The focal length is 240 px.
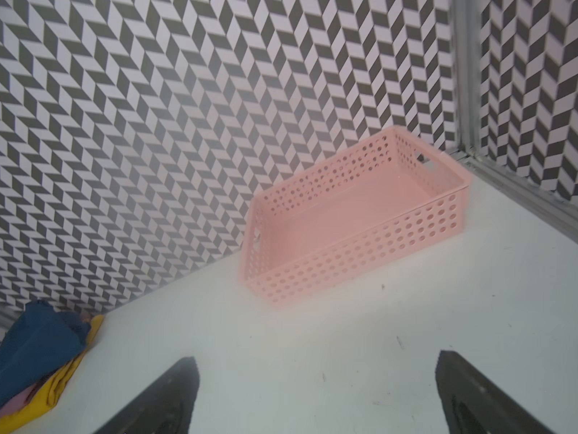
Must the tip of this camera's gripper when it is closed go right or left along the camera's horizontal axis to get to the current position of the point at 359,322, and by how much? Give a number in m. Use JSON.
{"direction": "right", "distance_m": 0.085}

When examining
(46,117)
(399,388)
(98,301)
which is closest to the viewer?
(399,388)

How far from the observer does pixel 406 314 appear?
0.289 meters

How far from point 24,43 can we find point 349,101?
51.3 cm

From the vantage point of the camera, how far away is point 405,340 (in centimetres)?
27.0

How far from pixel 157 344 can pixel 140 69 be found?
43.1cm

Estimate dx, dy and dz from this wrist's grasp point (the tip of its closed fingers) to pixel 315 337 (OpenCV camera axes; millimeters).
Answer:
(29, 95, 222)

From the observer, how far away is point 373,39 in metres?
0.411

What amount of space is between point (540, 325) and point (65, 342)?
795 millimetres

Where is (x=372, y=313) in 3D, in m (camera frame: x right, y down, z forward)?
(0.108, 0.115, 0.307)

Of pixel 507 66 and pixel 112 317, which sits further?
pixel 112 317

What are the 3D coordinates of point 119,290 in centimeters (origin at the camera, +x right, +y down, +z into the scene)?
(-45.3, 18.4, 64.8)

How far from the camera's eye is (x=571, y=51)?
0.924ft

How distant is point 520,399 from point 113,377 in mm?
546

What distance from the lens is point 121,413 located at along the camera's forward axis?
6.4cm

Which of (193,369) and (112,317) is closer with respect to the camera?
(193,369)

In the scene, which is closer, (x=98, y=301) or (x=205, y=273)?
(x=205, y=273)

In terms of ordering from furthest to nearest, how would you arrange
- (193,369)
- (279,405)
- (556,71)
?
(556,71) → (279,405) → (193,369)

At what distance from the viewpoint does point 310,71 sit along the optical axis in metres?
0.428

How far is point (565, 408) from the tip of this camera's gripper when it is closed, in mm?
254

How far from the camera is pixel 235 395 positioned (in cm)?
30.3

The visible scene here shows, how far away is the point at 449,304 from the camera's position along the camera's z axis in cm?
27.8

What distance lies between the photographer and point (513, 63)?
35.8cm

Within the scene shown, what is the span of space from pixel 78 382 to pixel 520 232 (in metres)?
0.735

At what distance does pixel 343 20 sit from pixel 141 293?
674 mm

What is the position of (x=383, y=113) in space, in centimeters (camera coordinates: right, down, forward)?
(18.5, -18.7, 47.6)

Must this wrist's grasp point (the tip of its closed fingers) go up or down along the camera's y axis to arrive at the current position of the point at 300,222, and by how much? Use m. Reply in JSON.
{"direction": "up", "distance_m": 0.041}
